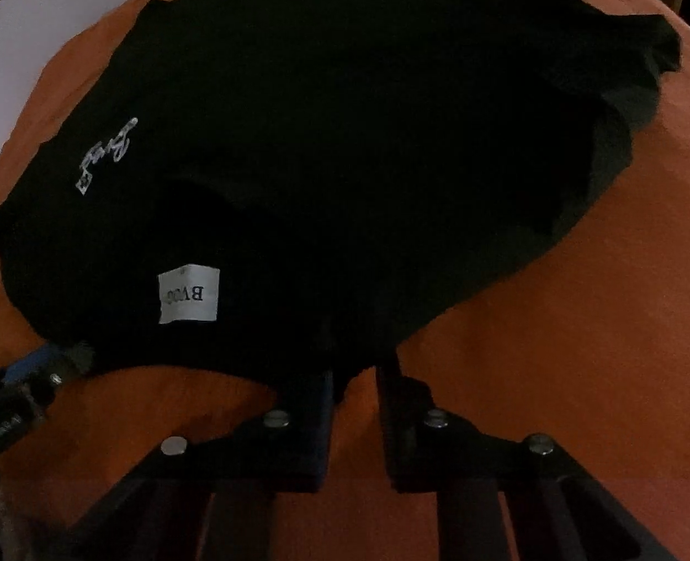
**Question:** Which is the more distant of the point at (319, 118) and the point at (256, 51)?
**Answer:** The point at (256, 51)

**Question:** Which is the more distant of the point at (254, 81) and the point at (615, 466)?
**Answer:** The point at (254, 81)

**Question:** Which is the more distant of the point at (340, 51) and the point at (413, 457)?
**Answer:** The point at (340, 51)

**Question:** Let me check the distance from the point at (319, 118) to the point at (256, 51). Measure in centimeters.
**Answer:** 8.0 cm

